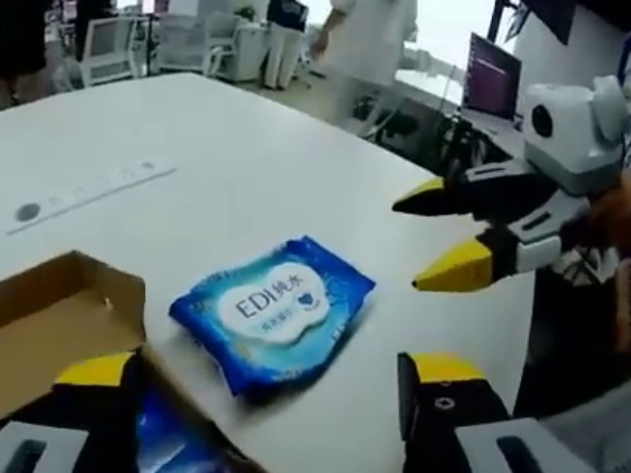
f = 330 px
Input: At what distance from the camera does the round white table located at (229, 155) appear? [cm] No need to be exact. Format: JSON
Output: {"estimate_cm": 56}
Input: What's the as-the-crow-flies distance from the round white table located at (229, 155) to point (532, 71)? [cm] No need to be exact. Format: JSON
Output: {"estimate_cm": 429}
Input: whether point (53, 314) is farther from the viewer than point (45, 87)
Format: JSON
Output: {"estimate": false}
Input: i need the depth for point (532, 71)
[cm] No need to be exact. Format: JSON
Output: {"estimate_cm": 306}
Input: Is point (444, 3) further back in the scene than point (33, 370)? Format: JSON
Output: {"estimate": true}
